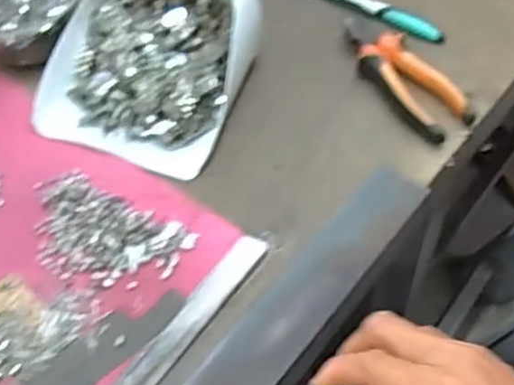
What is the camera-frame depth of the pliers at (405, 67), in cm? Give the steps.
Opposite edges: (352, 18), (467, 126)
Physical size parallel to the image plane ~ 14.0 cm
Size in the image = sqrt((467 - 352)**2 + (126 - 18)**2) = 158 px
Focal length ~ 670 px
Distance = focal length * physical size / size in the image = 670 * 14.0 / 158 = 59.4 cm
